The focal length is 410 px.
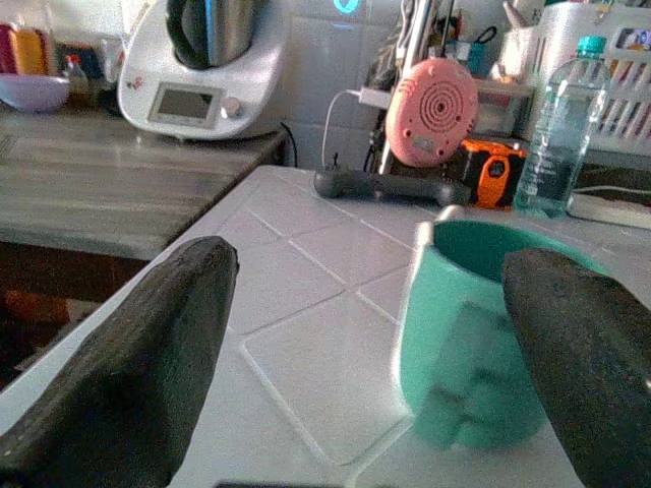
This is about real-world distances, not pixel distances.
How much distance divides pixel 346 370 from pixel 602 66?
0.501 m

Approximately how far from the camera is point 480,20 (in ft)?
2.672

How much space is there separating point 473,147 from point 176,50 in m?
0.522

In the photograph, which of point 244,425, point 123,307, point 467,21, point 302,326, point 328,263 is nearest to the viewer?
point 123,307

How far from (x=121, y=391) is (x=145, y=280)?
0.024m

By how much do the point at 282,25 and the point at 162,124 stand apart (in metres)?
0.281

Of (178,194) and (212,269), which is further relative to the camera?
(178,194)

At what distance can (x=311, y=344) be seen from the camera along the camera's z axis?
253 mm

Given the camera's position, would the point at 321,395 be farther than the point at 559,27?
No

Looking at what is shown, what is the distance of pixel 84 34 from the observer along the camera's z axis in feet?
3.084

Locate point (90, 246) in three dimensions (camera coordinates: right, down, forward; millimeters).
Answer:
(-209, 7, 363)

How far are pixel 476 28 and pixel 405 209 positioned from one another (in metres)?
0.520

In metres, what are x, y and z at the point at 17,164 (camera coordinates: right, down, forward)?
(-0.393, -0.094, 0.523)

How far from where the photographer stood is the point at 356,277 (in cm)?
33.9

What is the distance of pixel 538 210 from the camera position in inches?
21.61

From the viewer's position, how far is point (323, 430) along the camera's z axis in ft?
0.638

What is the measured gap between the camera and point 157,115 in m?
0.709

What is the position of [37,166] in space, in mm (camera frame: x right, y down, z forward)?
(-367, -91, 522)

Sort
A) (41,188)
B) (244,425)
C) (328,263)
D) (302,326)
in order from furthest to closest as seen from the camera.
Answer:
1. (41,188)
2. (328,263)
3. (302,326)
4. (244,425)

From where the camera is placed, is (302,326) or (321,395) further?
(302,326)

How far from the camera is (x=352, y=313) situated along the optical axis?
289 mm

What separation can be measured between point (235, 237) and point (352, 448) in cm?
24.3

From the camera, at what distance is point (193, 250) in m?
0.086
